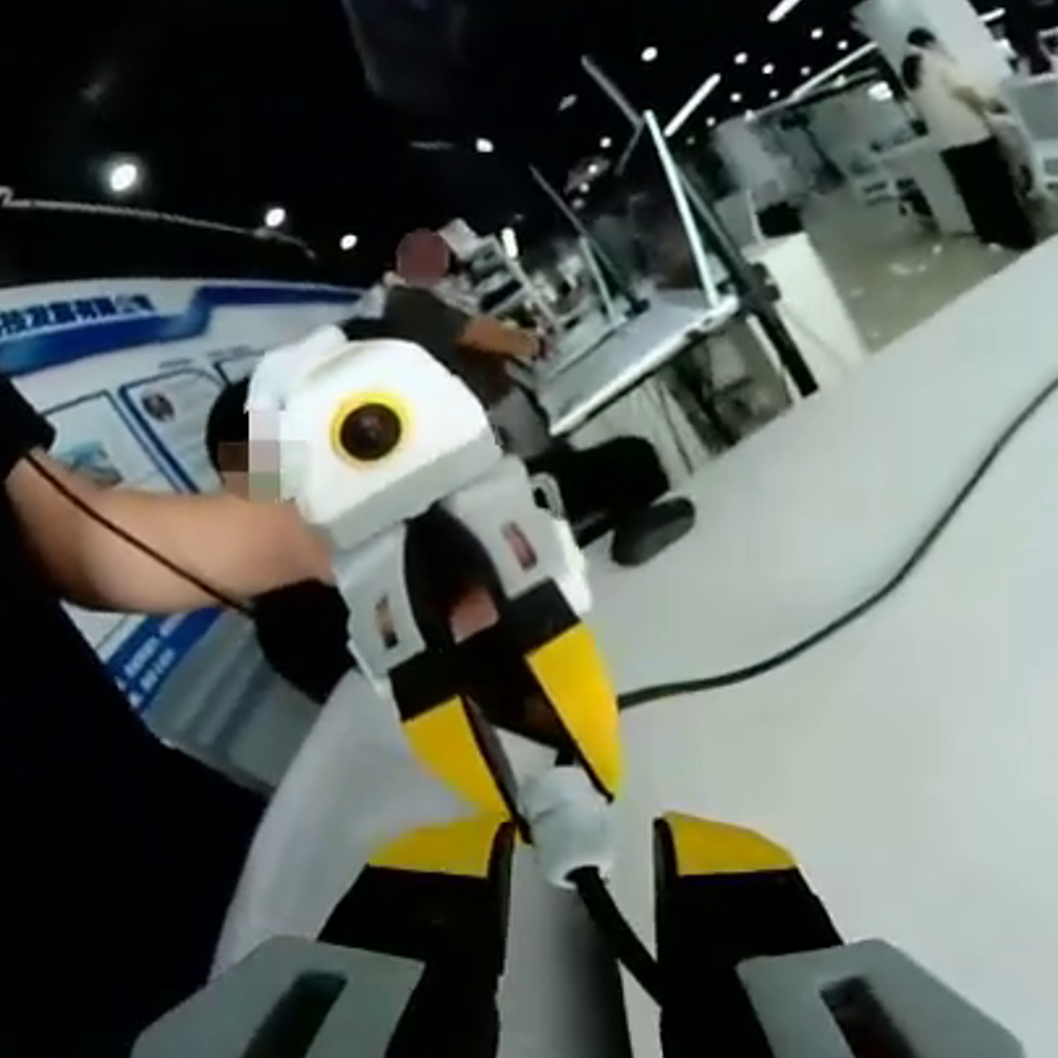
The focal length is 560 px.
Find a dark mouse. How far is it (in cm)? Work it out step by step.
Position in the image: (656, 527)
Opposite edges: (614, 556), (689, 504)
Span in the image = √((689 - 614)² + (556 - 504)²) = 91 px
Real span ≈ 9.4 cm
Distance from the camera = focal length × real span / span in the image = 560 × 9.4 / 91 = 57.8 cm
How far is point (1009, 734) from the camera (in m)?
0.19
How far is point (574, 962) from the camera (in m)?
0.26
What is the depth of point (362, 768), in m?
0.33
